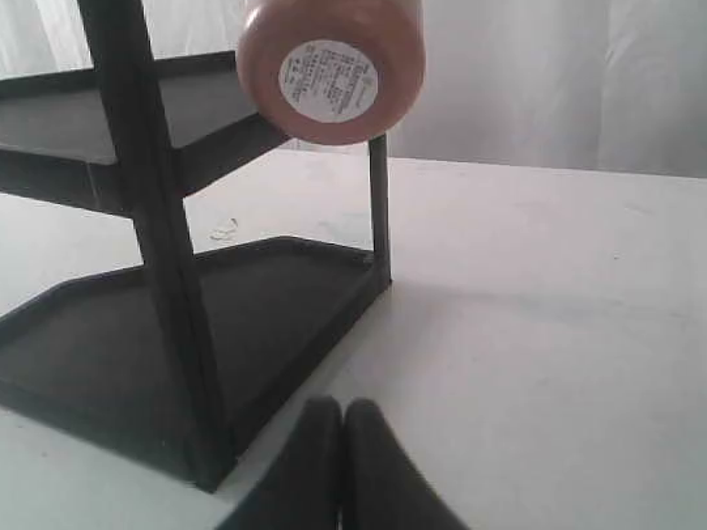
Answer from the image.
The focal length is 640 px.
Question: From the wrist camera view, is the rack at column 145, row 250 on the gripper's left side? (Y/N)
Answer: Y.

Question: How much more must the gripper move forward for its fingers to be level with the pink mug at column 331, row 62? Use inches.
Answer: Projected onto the approach axis, the distance from the fingertips to the pink mug at column 331, row 62 comes to 7.7 in.

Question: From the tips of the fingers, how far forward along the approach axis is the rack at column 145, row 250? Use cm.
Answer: Moving straight along its axis, the tool tip reaches the level of the rack at column 145, row 250 after 16.6 cm.

